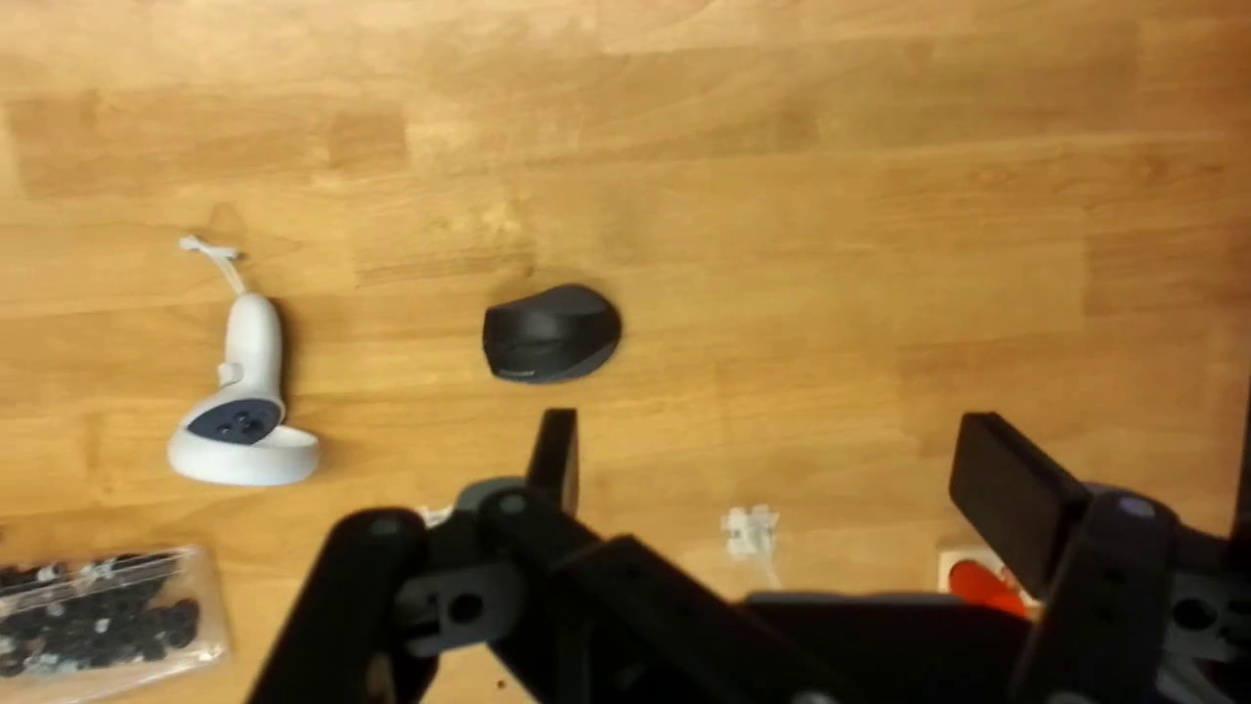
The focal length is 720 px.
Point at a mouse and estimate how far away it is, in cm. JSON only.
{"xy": [549, 330], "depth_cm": 51.2}
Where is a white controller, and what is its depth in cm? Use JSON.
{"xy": [219, 456], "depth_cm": 46.5}
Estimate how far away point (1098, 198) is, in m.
0.54
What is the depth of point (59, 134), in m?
0.50
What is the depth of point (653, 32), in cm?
50.4
